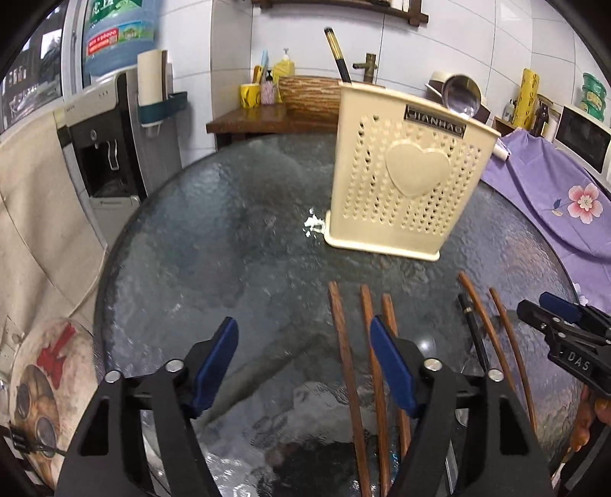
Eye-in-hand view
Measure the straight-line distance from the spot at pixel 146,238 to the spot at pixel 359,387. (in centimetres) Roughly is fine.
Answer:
Roughly 27 cm.
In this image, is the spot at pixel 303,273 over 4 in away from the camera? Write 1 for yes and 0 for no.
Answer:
1
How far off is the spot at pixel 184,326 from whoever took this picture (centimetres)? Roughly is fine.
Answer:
Roughly 16 cm.
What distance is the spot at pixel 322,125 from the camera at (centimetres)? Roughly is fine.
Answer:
Roughly 61 cm.
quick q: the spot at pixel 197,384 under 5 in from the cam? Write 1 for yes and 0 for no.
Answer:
1
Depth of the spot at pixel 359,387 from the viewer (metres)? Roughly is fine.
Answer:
Roughly 0.14 m.
